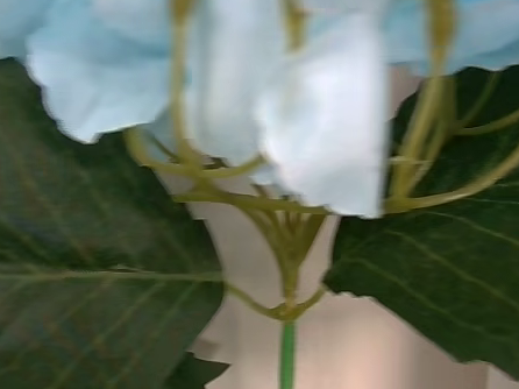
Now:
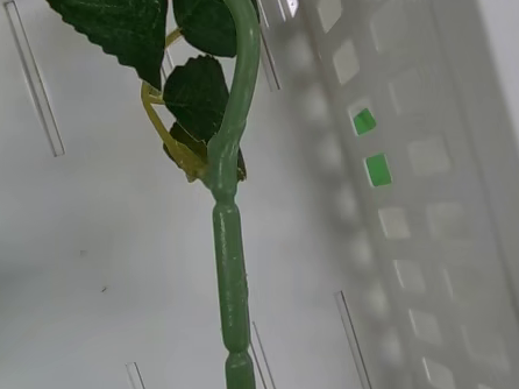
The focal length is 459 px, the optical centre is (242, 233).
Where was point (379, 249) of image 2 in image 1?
out of view
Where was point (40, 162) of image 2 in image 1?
out of view
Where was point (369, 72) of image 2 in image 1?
out of view
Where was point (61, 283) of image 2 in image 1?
out of view
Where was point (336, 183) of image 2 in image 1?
out of view
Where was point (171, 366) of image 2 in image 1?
out of view
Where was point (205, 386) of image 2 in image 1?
out of view
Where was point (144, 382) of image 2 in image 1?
out of view
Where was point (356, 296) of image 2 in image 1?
out of view
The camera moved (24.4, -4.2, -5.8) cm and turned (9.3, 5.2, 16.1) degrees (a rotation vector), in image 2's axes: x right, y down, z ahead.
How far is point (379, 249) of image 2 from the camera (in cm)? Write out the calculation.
Match in image 1: out of view, so can't triangulate
Depth by eye ≈ 22.0 cm
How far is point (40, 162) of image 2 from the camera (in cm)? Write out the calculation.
Match in image 1: out of view, so can't triangulate
Depth by eye ≈ 20.9 cm
